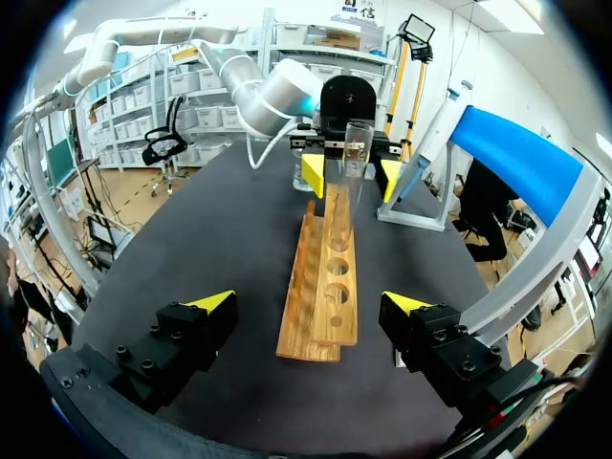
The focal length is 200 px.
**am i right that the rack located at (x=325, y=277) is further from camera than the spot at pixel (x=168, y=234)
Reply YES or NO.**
NO

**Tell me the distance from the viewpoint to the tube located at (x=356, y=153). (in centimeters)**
Approximately 14.7 cm.

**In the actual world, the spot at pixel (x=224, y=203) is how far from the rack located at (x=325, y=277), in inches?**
Straight line: 12.0 in.

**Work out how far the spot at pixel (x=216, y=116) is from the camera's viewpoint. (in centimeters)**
I'd say 163.5 cm.

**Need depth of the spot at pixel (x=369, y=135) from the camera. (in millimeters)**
134 mm from the camera.

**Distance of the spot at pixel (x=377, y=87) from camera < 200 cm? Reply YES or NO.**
YES

